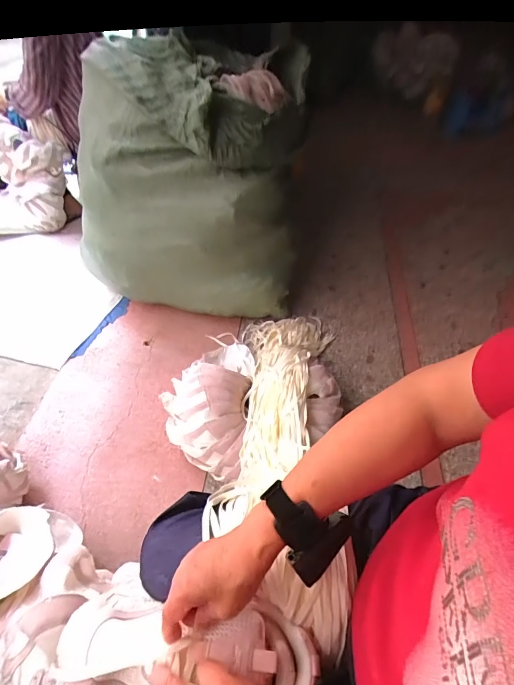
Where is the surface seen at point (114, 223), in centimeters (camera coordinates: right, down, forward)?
(-41.3, -34.5, 105.5)

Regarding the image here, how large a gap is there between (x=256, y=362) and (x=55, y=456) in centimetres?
57.6

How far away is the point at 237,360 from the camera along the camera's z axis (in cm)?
109.7

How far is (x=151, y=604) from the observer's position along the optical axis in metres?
0.419

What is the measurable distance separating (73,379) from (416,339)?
1116mm

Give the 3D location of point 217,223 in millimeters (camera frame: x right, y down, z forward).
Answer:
(-111, -333, 1019)

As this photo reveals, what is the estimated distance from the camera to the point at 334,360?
1.154 metres

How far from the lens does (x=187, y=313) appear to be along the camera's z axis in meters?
1.222

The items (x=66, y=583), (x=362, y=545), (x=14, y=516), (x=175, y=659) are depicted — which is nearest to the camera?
(x=175, y=659)

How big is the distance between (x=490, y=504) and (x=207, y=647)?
0.320 metres

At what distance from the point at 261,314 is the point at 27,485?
79.9 cm

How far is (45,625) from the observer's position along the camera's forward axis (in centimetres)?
49.5

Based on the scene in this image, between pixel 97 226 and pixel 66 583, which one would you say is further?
pixel 97 226

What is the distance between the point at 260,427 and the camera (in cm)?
83.8

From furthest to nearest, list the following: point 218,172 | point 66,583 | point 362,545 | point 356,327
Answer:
point 356,327 → point 218,172 → point 66,583 → point 362,545

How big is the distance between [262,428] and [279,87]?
2.874 feet

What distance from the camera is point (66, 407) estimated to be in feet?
3.353

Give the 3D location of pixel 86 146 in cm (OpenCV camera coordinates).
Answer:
(-44.3, -51.0, 94.8)

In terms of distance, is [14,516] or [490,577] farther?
[14,516]

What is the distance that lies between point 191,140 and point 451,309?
108.8cm

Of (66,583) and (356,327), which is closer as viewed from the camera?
(66,583)

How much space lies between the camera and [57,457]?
92.3 centimetres

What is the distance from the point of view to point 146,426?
38.66 inches
